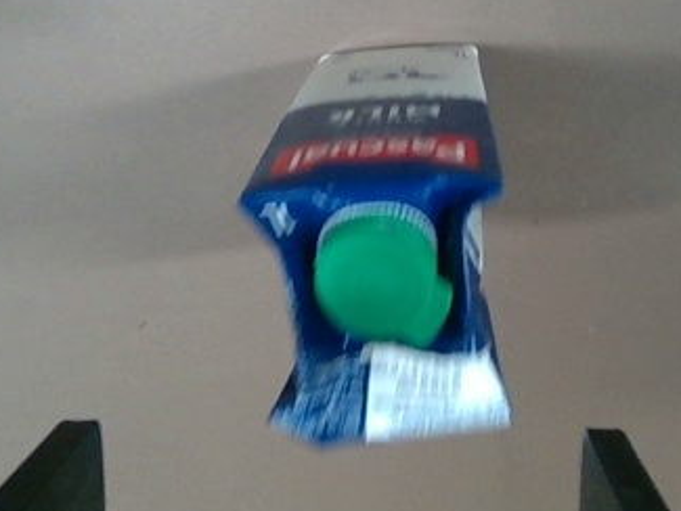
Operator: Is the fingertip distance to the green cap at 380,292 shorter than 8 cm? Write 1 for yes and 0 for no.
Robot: 1
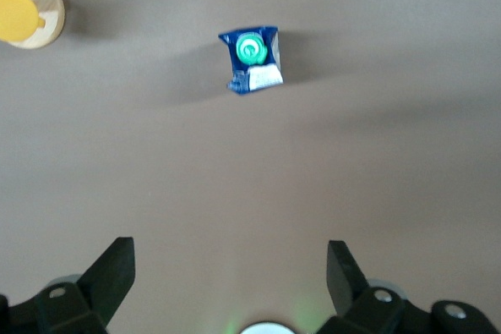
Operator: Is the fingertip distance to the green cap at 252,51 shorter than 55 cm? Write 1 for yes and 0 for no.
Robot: 1
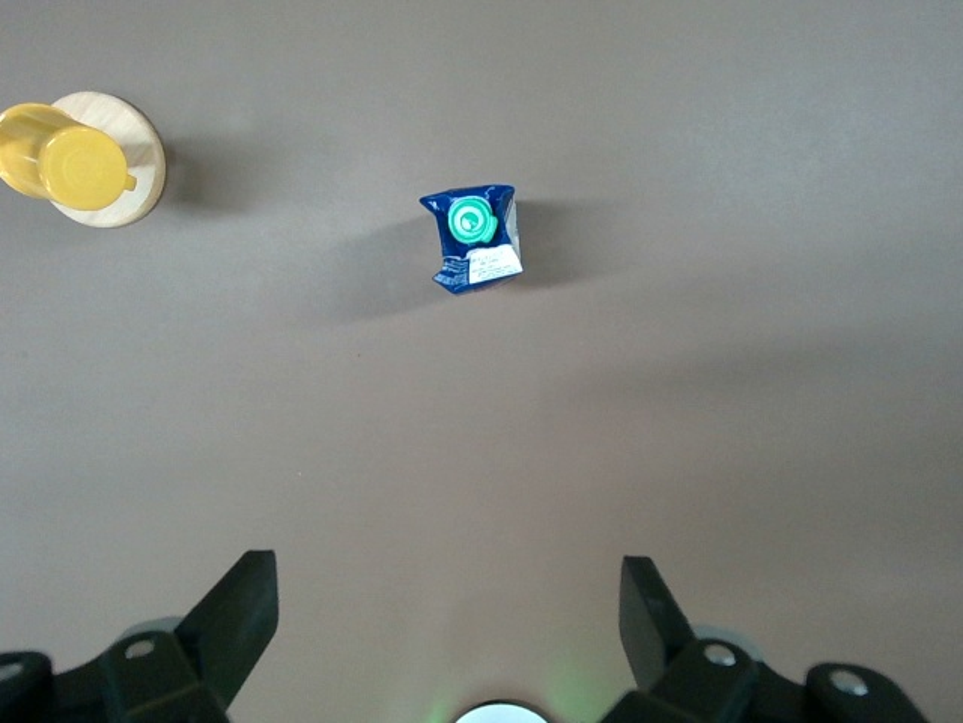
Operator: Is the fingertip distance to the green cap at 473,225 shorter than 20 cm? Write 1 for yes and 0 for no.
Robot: 0
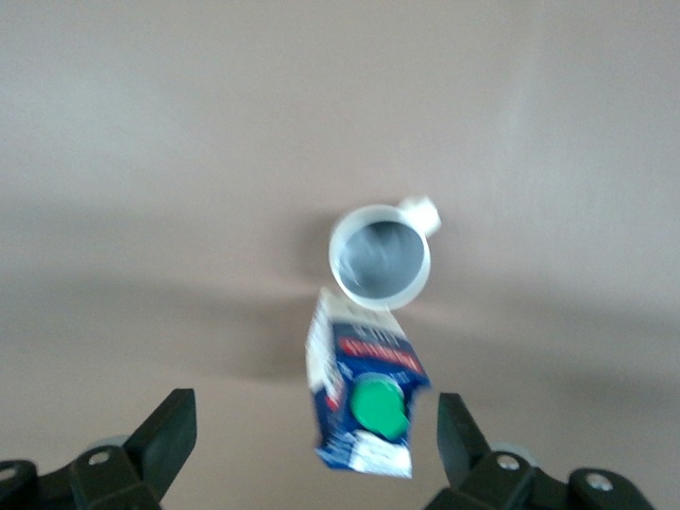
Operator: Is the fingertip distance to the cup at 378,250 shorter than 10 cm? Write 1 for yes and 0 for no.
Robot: 0
